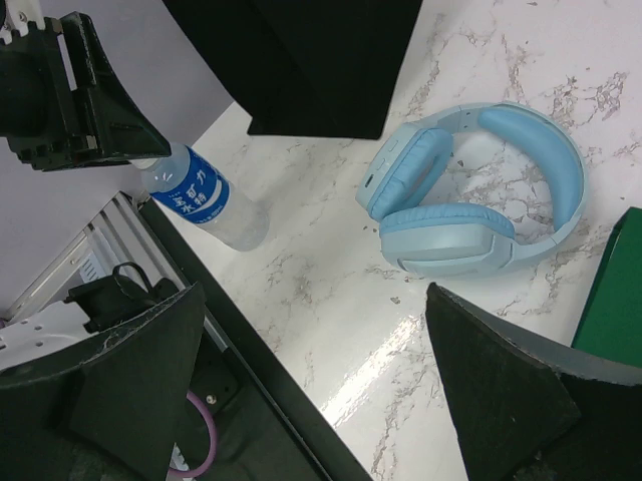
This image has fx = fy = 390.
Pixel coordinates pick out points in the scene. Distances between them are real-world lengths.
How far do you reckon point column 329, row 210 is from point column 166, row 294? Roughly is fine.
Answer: 10in
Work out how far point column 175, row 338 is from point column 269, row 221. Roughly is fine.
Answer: 16in
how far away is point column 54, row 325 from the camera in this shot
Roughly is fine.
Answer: 13in
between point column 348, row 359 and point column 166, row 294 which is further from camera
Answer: point column 166, row 294
